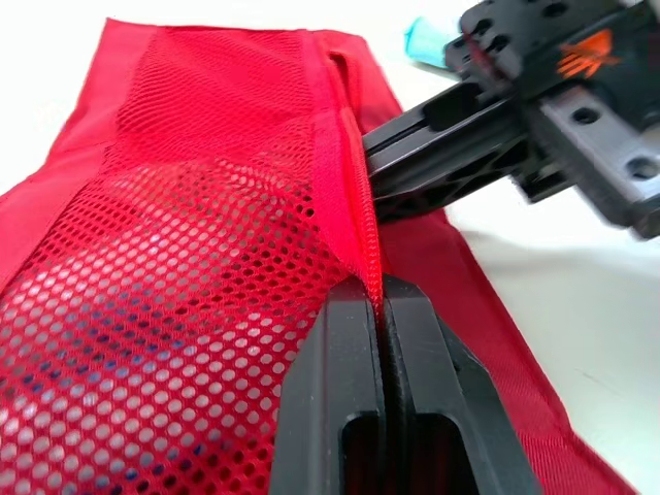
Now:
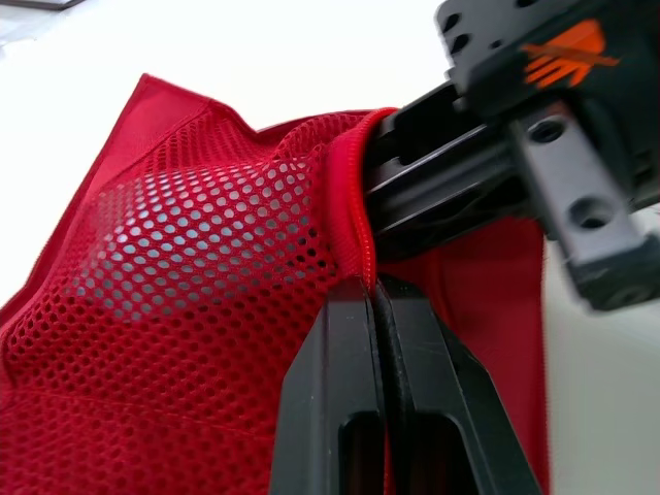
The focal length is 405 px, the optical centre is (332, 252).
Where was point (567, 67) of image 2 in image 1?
moved
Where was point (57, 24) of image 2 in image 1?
out of view
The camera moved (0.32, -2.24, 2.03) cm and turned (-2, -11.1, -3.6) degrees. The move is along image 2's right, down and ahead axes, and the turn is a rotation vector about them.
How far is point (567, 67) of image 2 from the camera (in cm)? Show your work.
In image 1: it moved, so can't triangulate
Depth ≈ 7.7 cm
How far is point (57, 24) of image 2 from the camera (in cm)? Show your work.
In image 1: out of view, so can't triangulate
Depth ≈ 35.3 cm
